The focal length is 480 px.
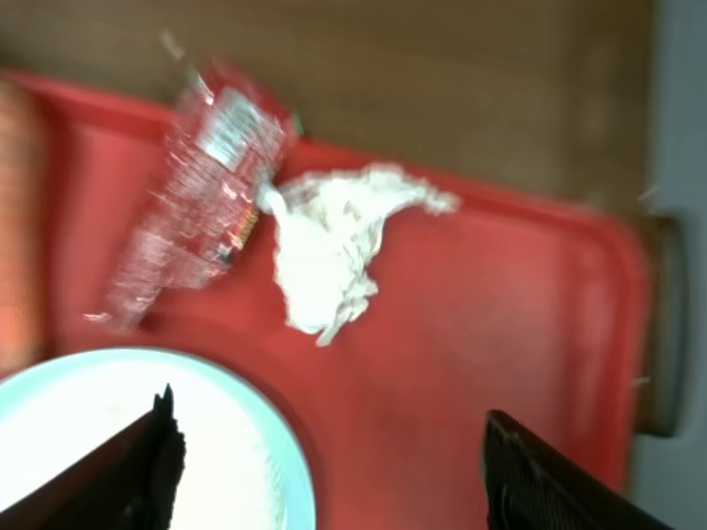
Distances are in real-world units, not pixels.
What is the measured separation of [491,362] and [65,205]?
25.3 centimetres

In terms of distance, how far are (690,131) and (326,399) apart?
286 millimetres

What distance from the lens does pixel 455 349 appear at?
29.1 centimetres

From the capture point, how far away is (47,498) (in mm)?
59

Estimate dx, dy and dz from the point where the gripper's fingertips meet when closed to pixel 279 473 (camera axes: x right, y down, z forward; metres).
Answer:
(-0.034, 0.076, 0.154)

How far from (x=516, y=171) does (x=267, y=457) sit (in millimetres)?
227

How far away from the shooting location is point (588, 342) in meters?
0.322

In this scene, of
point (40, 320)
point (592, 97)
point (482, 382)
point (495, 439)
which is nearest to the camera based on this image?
point (495, 439)

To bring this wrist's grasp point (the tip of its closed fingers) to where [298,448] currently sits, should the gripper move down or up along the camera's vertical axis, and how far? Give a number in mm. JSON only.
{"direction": "down", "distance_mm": 59}

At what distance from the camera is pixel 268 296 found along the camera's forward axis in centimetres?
25.6

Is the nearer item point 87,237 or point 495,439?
point 495,439

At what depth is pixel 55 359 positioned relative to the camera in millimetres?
205

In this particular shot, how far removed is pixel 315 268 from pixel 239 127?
77 millimetres

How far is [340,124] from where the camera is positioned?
0.272 metres

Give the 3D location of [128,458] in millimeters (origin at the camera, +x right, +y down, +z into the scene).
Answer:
(-35, 30, 72)

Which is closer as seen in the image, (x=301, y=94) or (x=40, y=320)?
(x=40, y=320)

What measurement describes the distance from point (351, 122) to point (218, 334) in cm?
14.0

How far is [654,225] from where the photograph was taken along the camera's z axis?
0.344 meters

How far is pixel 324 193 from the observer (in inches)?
9.42

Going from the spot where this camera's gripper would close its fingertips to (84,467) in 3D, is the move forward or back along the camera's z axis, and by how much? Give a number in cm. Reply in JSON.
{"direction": "back", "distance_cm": 2.8}

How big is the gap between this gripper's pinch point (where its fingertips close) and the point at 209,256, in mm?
149

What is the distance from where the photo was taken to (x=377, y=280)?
275mm

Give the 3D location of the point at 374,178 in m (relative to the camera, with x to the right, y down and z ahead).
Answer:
(0.010, -0.043, 0.240)

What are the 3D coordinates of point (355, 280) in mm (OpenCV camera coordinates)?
(1, 8, 241)

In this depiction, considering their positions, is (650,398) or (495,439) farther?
(650,398)

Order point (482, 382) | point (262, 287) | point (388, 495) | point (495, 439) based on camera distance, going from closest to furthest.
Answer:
1. point (495, 439)
2. point (262, 287)
3. point (388, 495)
4. point (482, 382)
